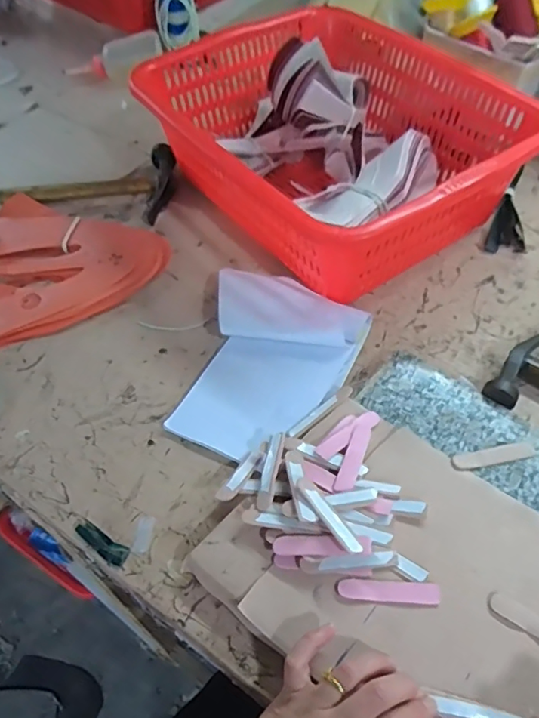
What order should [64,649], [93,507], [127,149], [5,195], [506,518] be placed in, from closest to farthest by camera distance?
[506,518], [93,507], [5,195], [127,149], [64,649]

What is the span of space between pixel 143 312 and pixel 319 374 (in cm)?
21.9

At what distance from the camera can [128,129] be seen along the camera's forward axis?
851 millimetres

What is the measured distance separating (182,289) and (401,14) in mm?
617

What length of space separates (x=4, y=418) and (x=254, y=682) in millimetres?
349

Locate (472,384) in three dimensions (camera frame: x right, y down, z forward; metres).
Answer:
(0.201, 0.028, 0.523)

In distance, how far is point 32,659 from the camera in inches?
39.79

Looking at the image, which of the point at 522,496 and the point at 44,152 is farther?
the point at 44,152

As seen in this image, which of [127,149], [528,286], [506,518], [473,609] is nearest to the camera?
[473,609]

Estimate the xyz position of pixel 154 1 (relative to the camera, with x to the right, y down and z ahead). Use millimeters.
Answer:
(-174, -536, 938)

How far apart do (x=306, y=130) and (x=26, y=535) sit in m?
0.81

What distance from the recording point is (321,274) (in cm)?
58.2

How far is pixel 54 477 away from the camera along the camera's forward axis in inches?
19.29

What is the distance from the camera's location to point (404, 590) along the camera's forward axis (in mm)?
380

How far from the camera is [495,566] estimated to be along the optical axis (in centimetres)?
39.9

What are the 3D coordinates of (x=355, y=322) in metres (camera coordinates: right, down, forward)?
(0.092, -0.035, 0.571)

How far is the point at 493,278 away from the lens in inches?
25.02

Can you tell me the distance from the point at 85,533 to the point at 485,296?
1.615ft

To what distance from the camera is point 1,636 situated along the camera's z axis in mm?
1032

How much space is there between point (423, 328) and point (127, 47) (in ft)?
2.18

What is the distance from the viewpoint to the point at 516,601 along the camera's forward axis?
0.38 metres

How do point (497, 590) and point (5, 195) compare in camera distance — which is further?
point (5, 195)
